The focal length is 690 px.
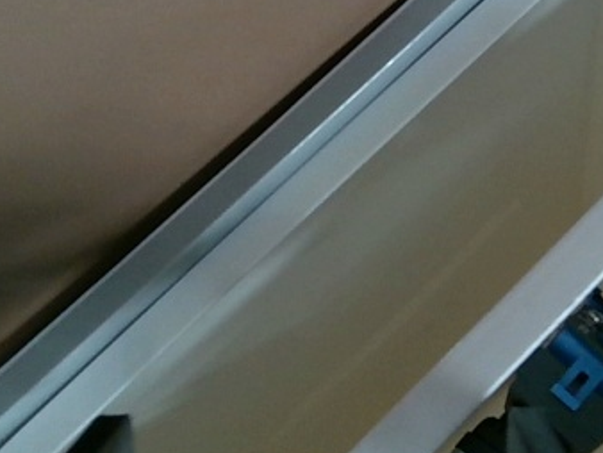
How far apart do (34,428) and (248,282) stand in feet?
0.21

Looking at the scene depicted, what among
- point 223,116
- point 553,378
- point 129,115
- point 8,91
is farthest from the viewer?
point 553,378

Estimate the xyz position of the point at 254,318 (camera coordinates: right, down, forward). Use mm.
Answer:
(-13, 26, 203)

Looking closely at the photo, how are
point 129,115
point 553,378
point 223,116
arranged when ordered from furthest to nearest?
point 553,378 > point 223,116 > point 129,115

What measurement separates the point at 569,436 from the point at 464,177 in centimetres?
8.8

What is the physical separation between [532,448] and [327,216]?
0.08 meters

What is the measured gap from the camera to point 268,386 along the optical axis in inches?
9.53

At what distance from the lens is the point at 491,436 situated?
0.19 metres

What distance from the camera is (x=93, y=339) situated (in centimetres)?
18.2

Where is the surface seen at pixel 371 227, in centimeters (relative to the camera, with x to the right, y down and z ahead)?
(2.2, 0.0, 21.3)

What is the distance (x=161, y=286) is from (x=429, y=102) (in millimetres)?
86

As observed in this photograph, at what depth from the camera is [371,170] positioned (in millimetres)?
190

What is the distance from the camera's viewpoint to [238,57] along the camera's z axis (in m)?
0.17

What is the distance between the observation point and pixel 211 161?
0.19m

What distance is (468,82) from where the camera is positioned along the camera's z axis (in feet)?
0.63

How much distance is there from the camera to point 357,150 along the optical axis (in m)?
0.18

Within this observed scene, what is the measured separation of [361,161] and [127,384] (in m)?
0.08

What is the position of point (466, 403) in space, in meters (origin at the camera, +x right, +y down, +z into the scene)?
(0.036, 0.038, 0.151)

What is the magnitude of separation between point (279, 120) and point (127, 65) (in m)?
0.05

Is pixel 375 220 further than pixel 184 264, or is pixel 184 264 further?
pixel 375 220

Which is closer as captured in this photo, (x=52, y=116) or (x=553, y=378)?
(x=52, y=116)

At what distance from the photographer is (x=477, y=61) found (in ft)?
0.61

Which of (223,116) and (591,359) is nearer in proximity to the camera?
(223,116)
